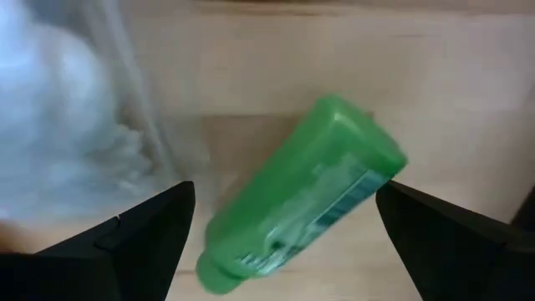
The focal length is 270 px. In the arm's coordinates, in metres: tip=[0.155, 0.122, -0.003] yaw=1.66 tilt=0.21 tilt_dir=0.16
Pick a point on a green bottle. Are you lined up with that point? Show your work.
Green bottle: pixel (338, 158)
Where the gripper would land: (292, 195)
Gap right in the image ≈ 0.011 m
Gap up in the image ≈ 0.030 m
Image right, in the arm's axes = (cos(yaw), sin(yaw)) = (cos(1.66), sin(1.66)) = (-0.089, 0.996)
Image up, in the arm's axes = (-sin(yaw), cos(yaw)) = (-0.996, -0.089)
Move = gap right × image right + gap up × image up = 0.011 × (-0.089, 0.996) + 0.030 × (-0.996, -0.089) = (-0.031, 0.008) m
Target = tip + move = (0.155, 0.122) + (-0.031, 0.008) = (0.124, 0.130) m
Distance to move = √((-0.031)² + 0.008²) = 0.032 m
Lined up (within 0.02 m)? 0.032 ≥ 0.02, so no
